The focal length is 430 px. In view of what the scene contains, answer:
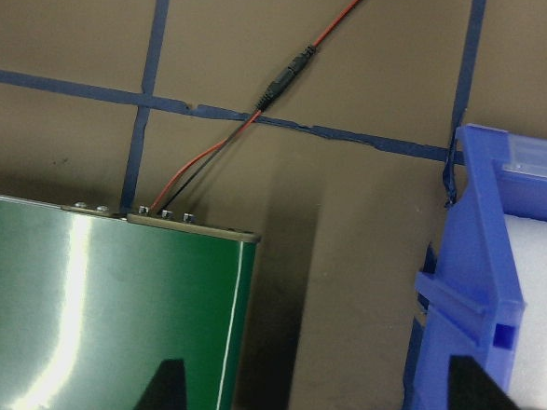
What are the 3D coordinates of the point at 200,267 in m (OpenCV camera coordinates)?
(-0.045, 0.039, 0.267)

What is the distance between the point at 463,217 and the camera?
10.83 inches

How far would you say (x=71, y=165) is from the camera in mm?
347

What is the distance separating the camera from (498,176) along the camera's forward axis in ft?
0.835

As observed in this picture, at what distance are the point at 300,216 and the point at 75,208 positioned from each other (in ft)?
0.511

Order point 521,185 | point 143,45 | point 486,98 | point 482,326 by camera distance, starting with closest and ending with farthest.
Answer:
point 482,326, point 521,185, point 486,98, point 143,45

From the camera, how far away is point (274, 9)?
0.333 metres

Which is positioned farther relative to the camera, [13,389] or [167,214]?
[167,214]

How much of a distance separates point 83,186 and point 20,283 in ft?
0.312

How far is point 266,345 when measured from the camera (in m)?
0.334

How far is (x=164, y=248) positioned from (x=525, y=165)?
22.3cm

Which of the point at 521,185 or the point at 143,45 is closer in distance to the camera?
the point at 521,185

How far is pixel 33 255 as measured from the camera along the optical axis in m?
0.276

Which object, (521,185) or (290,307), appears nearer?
(521,185)

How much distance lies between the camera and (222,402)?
268 millimetres

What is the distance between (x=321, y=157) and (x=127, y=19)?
0.186 meters

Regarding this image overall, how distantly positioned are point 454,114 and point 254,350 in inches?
9.25

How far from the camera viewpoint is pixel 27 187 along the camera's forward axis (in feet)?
1.151

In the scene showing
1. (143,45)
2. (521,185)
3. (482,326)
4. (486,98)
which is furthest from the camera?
(143,45)

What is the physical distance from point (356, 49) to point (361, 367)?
24.1 centimetres

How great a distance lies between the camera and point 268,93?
326 millimetres

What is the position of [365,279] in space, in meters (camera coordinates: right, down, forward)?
(0.070, 0.056, 0.328)

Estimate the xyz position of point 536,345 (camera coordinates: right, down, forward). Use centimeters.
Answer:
(17.7, 9.5, 28.6)
